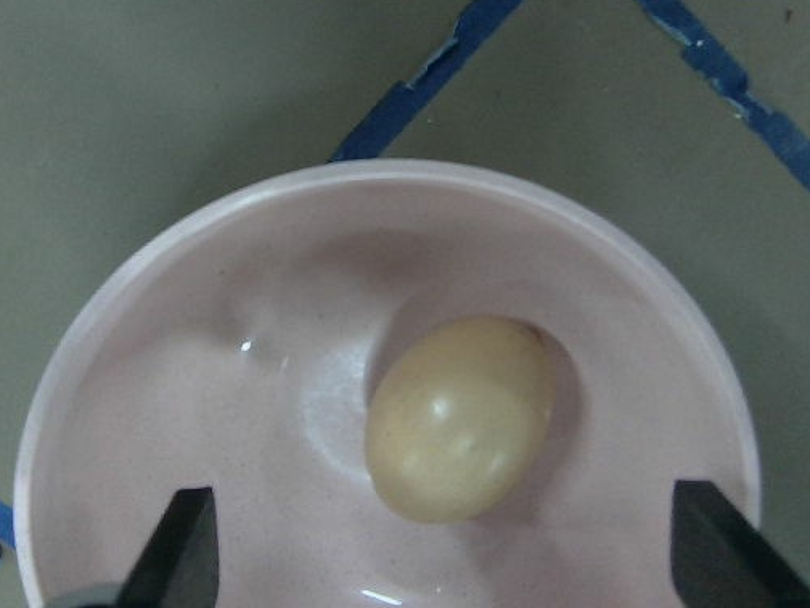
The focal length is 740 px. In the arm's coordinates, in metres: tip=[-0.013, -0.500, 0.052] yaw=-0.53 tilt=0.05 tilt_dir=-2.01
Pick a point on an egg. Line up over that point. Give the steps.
Egg: at (460, 410)
Where the gripper would land: (430, 459)
Offset right in the image: about 0.007 m
Offset up in the image: about 0.012 m
Image right, in the arm's axes = (cos(yaw), sin(yaw)) = (cos(-0.53), sin(-0.53)) = (0.863, -0.506)
Image up, in the arm's axes = (-sin(yaw), cos(yaw)) = (0.506, 0.863)
Move = offset right * image right + offset up * image up = 0.007 * (0.863, -0.506) + 0.012 * (0.506, 0.863) = (0.012, 0.007) m
Goal = tip + move = (-0.013, -0.500) + (0.012, 0.007) = (-0.001, -0.493) m
Distance to move = sqrt(0.012^2 + 0.007^2) = 0.014 m
Already lined up (within 0.02 m)? 0.014 < 0.02, so yes
